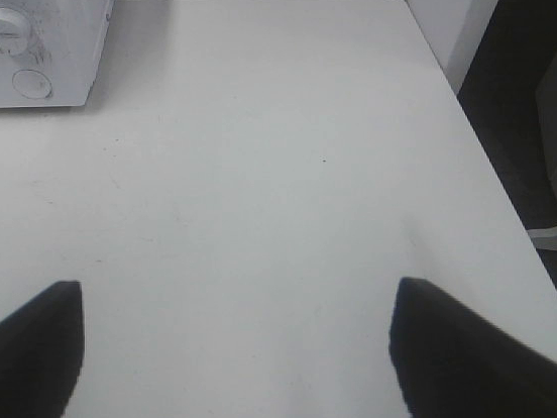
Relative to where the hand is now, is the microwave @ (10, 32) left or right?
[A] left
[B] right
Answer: A
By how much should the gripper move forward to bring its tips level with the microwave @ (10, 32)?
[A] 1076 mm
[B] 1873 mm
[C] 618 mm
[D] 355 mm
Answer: D
